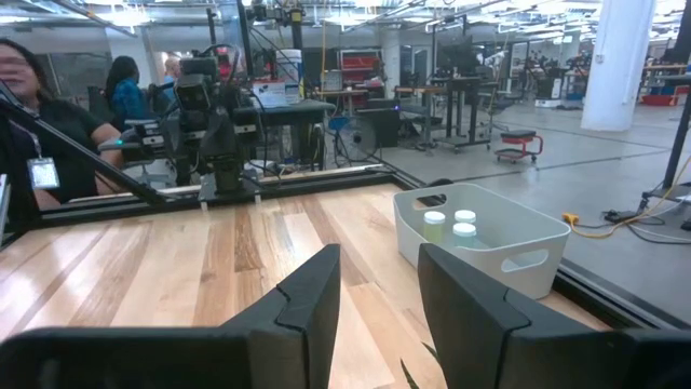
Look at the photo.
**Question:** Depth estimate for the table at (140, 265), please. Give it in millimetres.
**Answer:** Approximately 499 millimetres.

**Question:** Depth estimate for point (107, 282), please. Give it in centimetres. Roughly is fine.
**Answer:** 46 centimetres or so.

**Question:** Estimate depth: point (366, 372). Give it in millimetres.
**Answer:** 310 millimetres or so.

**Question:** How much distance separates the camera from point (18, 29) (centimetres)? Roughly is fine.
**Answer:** 359 centimetres or so.

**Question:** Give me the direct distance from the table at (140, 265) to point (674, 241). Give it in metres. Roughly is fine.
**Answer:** About 3.06 metres apart.

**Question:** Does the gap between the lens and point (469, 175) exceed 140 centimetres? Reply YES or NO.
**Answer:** YES

